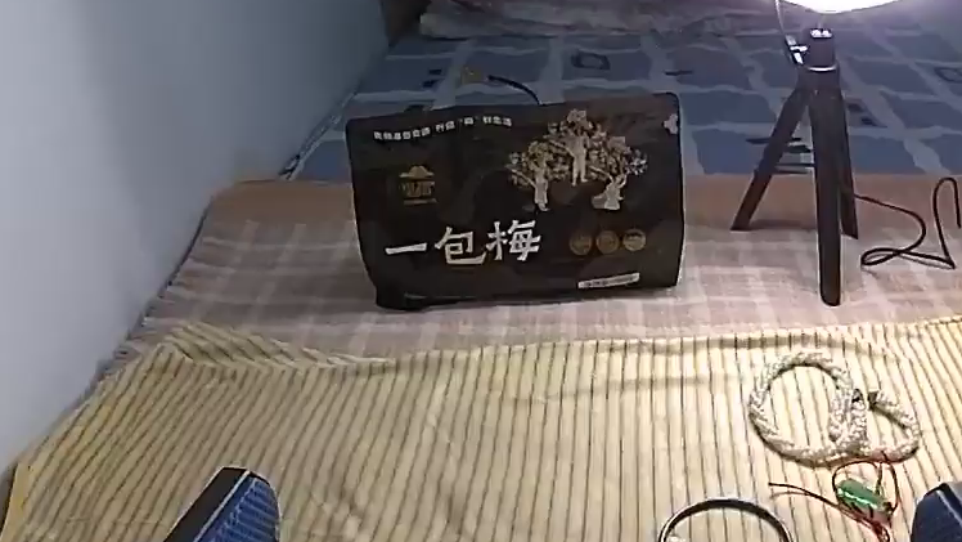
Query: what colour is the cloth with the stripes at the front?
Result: yellow with dark stripes
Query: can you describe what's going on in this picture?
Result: a dark printed package with chinese writing stands upright on layered fabrics, next to a small tripod with a bright light above it. closer to the camera there's a coiled braided rope, a little part with thin wires and part of a dark ring, all on a striped cloth. two gripper tips poke in at the bottom edge, and there's a plain wall on the left.
Query: how long the black snack bag located at (521, 207) is, in mm?
Result: 236
Query: Give your best guess for how wide the black snack bag located at (521, 207) is. [mm]
Result: 144
Query: From this vantage point, how far off is the black snack bag located at (521, 207), in mm?
Result: 562
